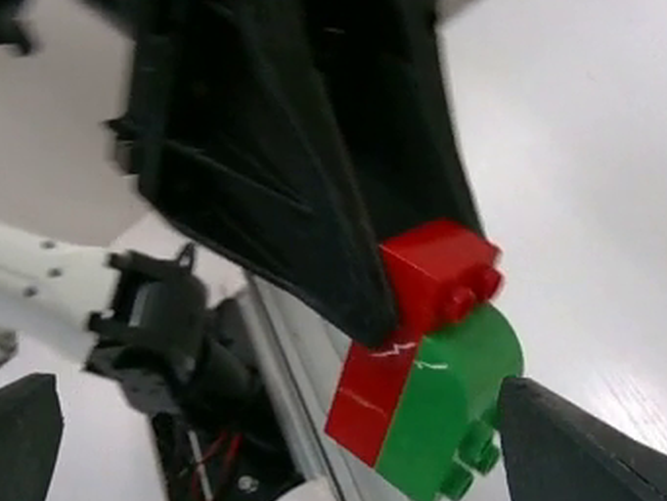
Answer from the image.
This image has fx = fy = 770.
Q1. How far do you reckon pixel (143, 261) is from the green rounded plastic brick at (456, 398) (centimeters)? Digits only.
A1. 34.8

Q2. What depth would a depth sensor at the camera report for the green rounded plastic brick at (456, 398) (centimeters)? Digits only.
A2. 18.5

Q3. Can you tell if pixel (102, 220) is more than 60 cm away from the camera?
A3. yes

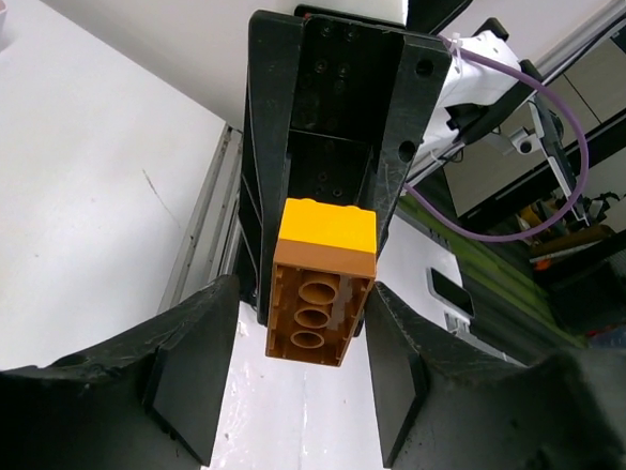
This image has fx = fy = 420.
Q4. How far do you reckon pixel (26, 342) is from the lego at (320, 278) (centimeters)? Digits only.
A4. 37.8

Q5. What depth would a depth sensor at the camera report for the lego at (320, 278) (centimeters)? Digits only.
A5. 13.4

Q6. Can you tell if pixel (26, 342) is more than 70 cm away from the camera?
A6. no

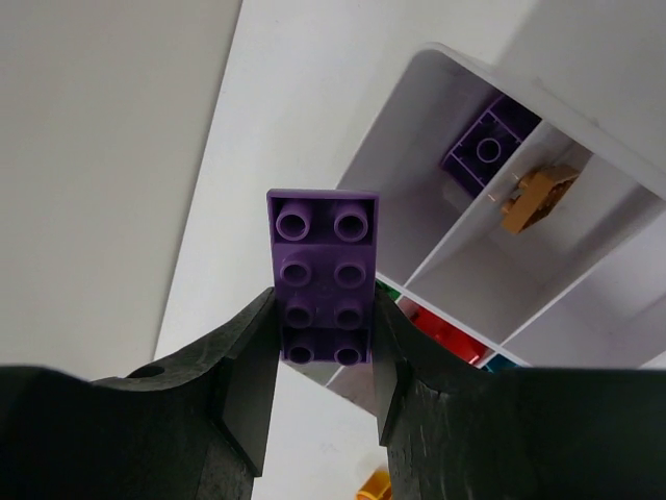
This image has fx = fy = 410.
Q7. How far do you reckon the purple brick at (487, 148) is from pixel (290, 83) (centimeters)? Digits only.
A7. 19.9

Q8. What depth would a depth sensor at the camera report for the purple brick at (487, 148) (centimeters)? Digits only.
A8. 22.9

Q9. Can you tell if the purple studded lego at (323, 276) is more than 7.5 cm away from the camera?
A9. yes

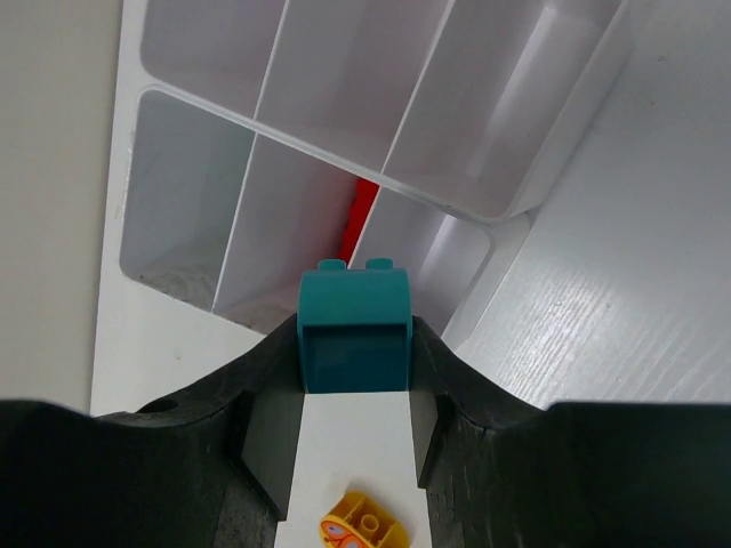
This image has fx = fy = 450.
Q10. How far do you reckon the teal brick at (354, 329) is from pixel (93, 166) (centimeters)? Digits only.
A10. 42.4

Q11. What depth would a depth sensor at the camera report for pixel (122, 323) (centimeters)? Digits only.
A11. 48.9

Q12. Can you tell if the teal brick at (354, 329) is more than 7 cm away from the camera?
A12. yes

